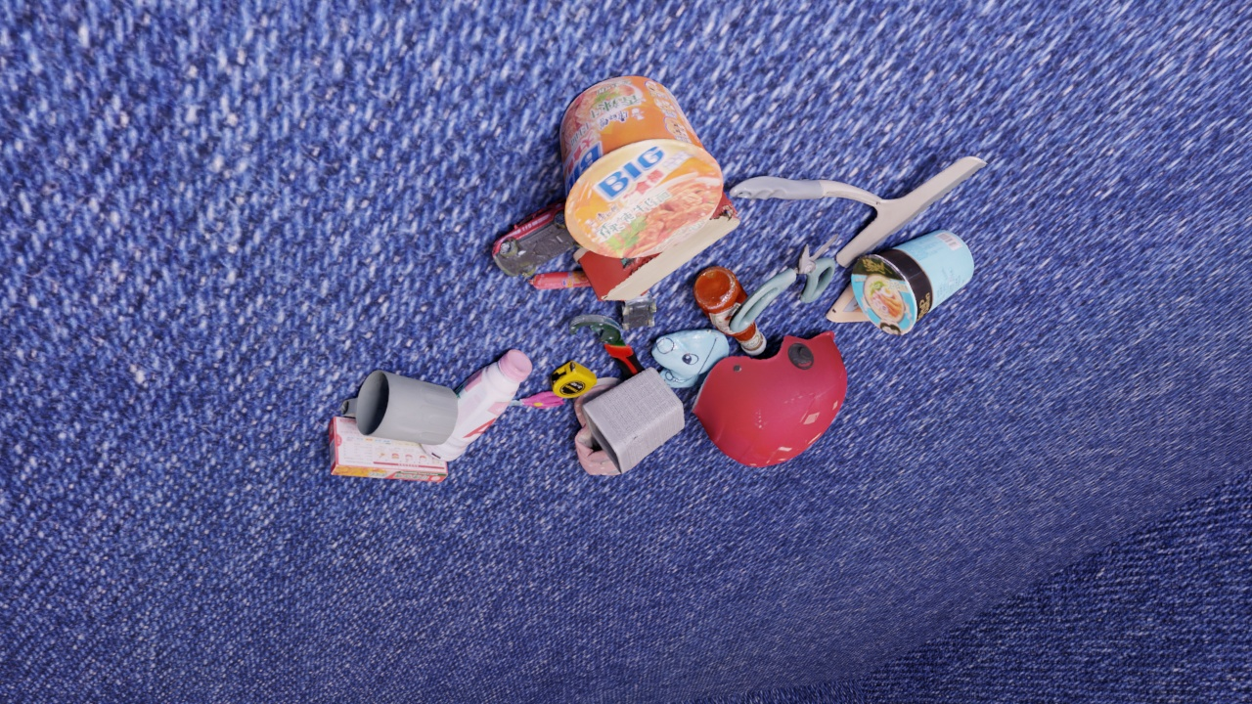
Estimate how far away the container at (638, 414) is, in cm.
122.7
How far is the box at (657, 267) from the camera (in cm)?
97.0
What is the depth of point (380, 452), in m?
1.206
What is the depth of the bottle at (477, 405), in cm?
118.9
